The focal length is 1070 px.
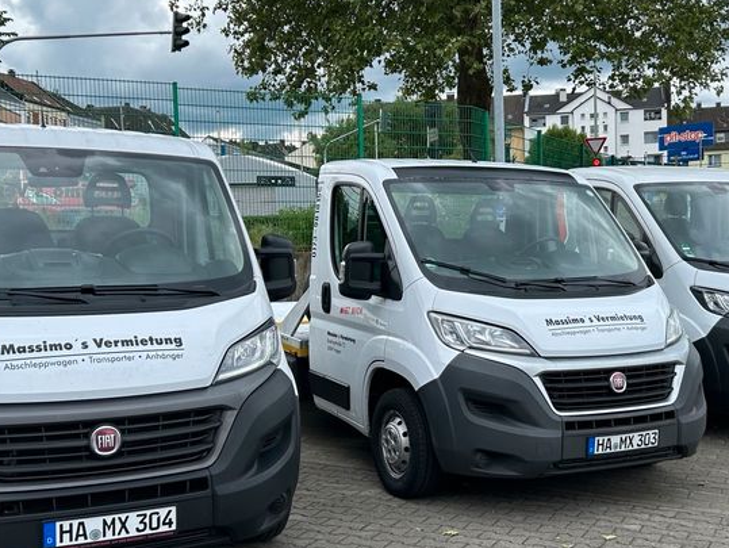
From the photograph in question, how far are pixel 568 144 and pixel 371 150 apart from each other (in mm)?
6131

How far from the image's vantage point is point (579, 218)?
722cm

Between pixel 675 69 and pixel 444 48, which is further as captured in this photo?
pixel 675 69

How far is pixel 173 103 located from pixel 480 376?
7898 millimetres

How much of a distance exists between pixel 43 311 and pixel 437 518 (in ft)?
8.36

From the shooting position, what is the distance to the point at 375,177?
7067 millimetres

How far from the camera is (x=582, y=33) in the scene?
1952 centimetres

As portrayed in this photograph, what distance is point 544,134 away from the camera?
1810 centimetres

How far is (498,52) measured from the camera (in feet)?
51.1

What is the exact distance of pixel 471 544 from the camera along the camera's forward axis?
214 inches

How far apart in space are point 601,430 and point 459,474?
2.74ft

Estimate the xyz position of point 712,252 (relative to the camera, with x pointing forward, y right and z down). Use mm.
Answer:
(8526, 2819, -176)

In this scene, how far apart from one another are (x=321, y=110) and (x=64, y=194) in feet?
28.1

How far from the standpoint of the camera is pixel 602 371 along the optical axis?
599cm

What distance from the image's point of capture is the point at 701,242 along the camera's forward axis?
861cm

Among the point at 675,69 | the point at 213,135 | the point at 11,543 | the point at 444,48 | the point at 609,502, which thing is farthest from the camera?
the point at 675,69

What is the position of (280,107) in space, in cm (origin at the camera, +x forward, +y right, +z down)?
(1317, -102, -204)

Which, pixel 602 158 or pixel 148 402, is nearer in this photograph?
pixel 148 402

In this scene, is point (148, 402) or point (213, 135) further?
point (213, 135)

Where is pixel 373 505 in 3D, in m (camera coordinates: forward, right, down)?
(6.27, 0.06, 1.36)

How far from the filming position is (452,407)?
591cm

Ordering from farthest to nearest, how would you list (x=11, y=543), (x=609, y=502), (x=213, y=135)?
(x=213, y=135) → (x=609, y=502) → (x=11, y=543)

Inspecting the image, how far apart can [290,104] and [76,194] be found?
861 centimetres
